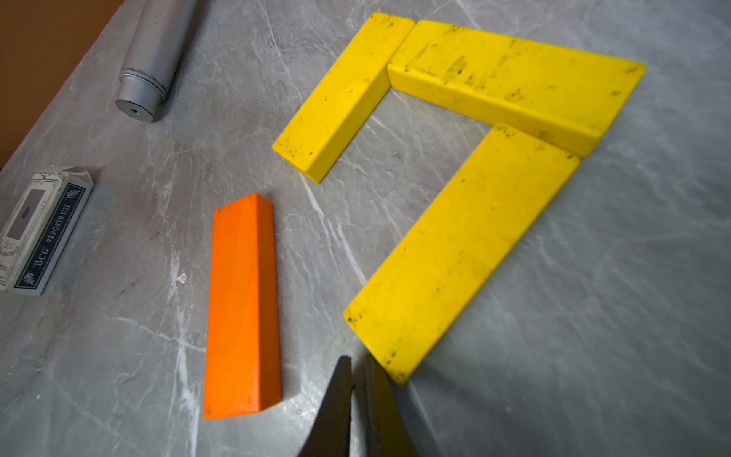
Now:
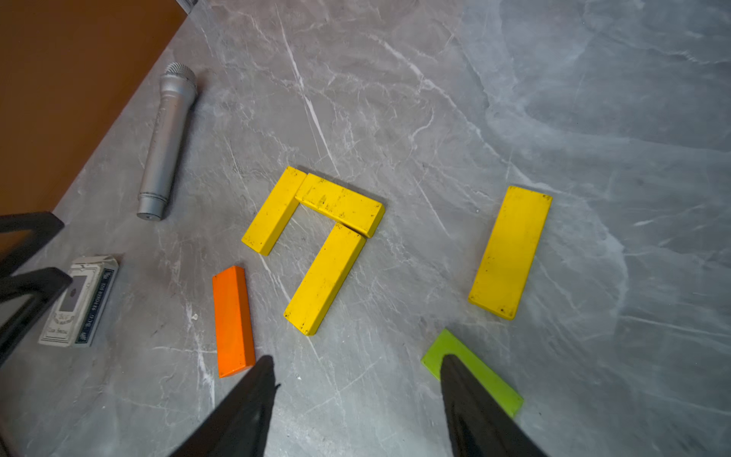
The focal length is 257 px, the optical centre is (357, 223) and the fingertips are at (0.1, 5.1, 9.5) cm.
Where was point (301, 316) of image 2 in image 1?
[389, 331]
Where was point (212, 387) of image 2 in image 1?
[195, 420]
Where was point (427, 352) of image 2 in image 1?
out of view
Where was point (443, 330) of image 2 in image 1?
out of view
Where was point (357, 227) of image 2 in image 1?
[567, 124]
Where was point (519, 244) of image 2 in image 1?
out of view
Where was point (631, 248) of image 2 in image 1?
out of view
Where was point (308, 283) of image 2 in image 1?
[413, 254]
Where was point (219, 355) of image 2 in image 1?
[209, 365]
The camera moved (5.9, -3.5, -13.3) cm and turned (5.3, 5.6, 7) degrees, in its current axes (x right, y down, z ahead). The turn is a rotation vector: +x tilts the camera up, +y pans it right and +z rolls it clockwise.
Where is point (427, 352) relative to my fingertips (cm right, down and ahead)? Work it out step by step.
In image 1: out of view, so can't triangulate
Depth ≈ 18.1 cm
Right of the camera ≈ 4.9 cm
Down from the camera ≈ 8.5 cm
From the fingertips = (right, down, depth) − fingertips = (4.9, 8.5, 18.1) − (0.1, 5.1, 9.5) = (4.8, 3.4, 8.6) cm
Is that point where the fingertips would close? no
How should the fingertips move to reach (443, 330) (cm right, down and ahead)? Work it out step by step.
In image 1: out of view, so can't triangulate
Depth ≈ 18.2 cm
Right of the camera ≈ 6.1 cm
Down from the camera ≈ 7.1 cm
From the fingertips = (right, down, depth) − fingertips = (6.1, 7.1, 18.2) − (0.1, 5.1, 9.5) = (6.0, 2.0, 8.7) cm
Is that point where the fingertips would close? no
